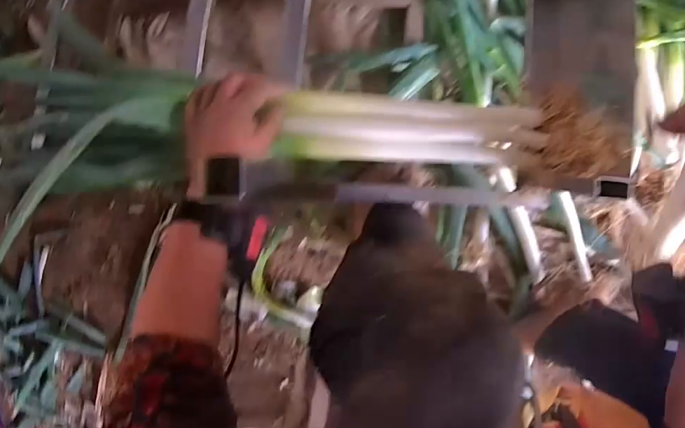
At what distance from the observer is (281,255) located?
683 mm

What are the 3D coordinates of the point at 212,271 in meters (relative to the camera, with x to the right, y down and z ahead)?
(-0.113, 0.045, 0.356)

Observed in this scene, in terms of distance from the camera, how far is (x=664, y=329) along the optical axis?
215 millimetres

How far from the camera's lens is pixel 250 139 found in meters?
0.392

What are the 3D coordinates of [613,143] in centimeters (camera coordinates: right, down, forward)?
(25.0, -7.3, 34.6)

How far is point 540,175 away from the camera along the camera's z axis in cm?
45.4

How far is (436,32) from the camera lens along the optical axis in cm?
61.9

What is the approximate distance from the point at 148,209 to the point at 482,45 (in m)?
0.600

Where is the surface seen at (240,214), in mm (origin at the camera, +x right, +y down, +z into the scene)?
(-93, 0, 384)

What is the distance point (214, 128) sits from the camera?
39.3 centimetres

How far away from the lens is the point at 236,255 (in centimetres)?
40.5

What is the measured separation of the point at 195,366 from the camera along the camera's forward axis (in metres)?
0.313

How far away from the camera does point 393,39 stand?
0.645m
